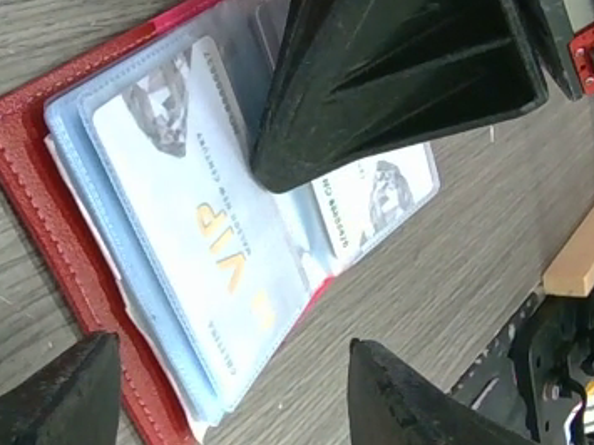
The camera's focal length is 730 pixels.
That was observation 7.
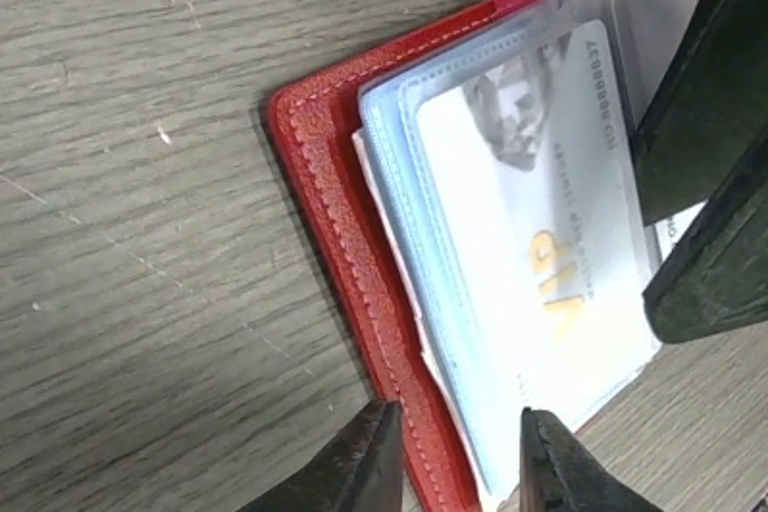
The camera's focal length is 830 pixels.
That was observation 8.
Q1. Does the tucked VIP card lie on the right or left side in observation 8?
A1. right

